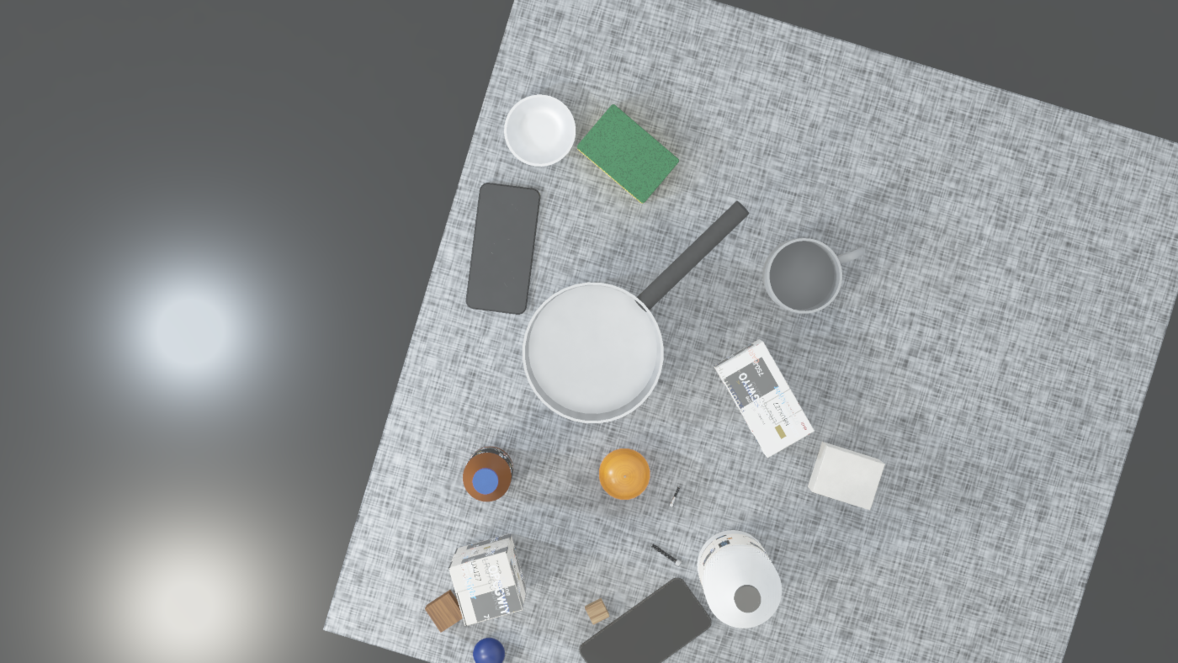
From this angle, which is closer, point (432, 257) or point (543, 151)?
point (543, 151)

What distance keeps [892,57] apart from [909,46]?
0.664 m

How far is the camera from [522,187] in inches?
128.73

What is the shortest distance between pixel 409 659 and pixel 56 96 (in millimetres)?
985

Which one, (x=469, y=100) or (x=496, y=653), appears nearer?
(x=496, y=653)

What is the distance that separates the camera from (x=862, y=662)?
329.8 centimetres

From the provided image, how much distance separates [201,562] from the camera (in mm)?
3949

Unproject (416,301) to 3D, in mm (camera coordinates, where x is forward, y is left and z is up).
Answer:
(3935, 256, 44)

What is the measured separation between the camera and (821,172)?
3.276 metres

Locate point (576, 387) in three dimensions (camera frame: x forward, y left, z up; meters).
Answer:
(3.281, 0.015, -0.069)

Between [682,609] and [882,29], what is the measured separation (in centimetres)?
106.3

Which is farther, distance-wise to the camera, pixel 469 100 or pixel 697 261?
pixel 469 100

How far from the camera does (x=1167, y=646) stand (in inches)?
155.71

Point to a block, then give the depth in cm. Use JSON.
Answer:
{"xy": [596, 611], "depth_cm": 327.3}

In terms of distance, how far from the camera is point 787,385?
126.36 inches

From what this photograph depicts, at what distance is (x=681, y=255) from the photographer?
317.8 centimetres

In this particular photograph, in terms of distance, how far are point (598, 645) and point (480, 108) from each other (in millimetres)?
977

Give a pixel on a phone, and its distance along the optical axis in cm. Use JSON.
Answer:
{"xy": [502, 248], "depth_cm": 327.1}

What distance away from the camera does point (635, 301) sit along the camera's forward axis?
319.2 centimetres
